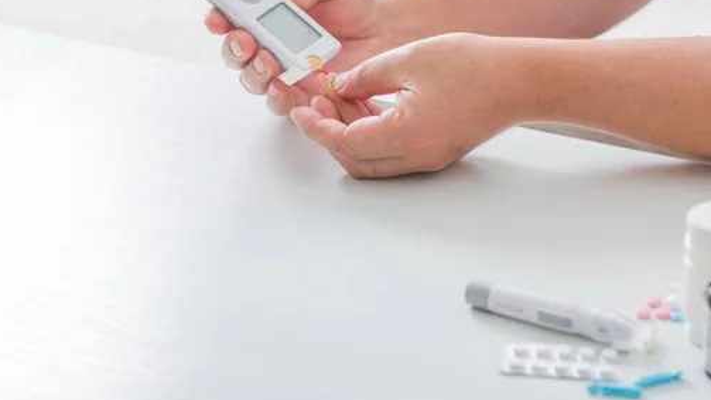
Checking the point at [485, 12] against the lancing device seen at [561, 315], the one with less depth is the lancing device seen at [561, 315].
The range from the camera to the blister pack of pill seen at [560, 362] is 1.059 m.
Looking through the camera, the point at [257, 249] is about 1.174 m away.
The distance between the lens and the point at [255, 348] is 1.079 m.
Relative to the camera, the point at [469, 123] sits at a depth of 1.248 m.
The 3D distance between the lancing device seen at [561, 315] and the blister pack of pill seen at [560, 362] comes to 0.033 m.
